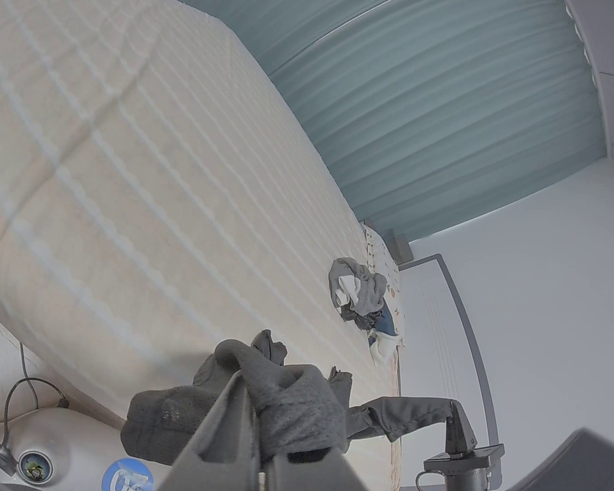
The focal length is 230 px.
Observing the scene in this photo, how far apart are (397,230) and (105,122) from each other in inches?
81.37

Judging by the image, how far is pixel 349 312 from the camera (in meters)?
0.714

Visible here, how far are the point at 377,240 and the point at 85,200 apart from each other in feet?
5.066

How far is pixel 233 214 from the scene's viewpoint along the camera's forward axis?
1.394ft

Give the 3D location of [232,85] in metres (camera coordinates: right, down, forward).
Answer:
(-0.227, -0.544, 0.663)

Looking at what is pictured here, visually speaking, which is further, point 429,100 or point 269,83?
point 429,100

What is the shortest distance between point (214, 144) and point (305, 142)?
2.878ft

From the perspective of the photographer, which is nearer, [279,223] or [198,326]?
[198,326]

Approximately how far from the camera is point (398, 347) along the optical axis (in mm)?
1265

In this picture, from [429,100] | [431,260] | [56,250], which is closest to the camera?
[56,250]

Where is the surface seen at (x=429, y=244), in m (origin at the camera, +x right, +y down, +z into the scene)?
(1.012, -0.010, 1.846)

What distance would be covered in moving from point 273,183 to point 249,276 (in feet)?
1.077

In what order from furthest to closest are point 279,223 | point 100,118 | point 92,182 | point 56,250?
point 279,223, point 100,118, point 92,182, point 56,250

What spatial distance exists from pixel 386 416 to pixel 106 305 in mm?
353

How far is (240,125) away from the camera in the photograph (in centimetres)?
59.6

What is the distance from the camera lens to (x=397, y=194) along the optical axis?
5.956 feet

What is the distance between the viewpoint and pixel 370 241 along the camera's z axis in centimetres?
152.2

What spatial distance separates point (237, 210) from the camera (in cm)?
44.2

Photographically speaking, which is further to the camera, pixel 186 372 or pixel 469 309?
pixel 469 309

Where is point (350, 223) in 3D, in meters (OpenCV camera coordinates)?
(0.253, -0.128, 1.364)

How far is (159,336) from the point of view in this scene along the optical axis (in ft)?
0.712

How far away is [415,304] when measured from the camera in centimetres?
144.4
